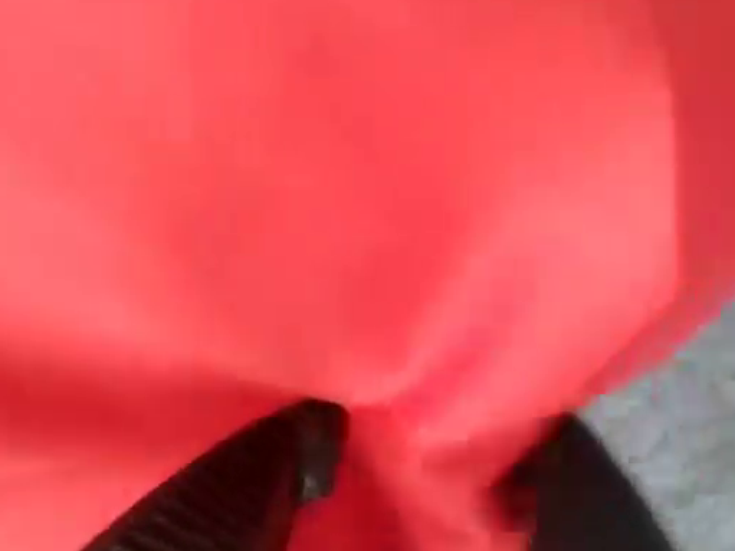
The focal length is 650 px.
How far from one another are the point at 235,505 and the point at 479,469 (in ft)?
0.144

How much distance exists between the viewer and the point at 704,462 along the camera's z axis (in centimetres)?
13.9

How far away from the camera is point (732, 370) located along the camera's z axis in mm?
120

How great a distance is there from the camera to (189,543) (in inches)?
3.48

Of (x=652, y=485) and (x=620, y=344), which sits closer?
(x=620, y=344)

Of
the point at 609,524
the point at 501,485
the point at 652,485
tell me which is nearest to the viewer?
the point at 609,524

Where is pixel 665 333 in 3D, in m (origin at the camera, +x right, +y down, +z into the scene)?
(0.050, 0.010, 0.109)

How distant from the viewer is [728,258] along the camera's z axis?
103mm

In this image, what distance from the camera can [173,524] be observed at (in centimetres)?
9.1

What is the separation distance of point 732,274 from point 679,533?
3.42 inches

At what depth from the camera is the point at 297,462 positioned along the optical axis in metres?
0.116

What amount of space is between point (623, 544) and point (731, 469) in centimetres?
7.1

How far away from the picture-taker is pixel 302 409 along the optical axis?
12.3cm

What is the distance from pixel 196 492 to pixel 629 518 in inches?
2.53

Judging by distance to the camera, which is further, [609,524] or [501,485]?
[501,485]

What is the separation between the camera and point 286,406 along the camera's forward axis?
0.125m

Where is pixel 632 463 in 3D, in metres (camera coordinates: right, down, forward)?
(0.056, 0.040, 0.136)

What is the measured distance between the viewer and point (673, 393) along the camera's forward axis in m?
0.123

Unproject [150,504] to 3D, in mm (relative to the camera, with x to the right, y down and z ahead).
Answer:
(-32, 34, 94)

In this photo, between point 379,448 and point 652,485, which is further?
point 652,485

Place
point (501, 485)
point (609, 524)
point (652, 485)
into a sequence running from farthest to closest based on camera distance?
point (652, 485)
point (501, 485)
point (609, 524)

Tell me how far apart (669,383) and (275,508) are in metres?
0.075

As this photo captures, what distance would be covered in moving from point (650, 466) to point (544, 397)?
44 mm
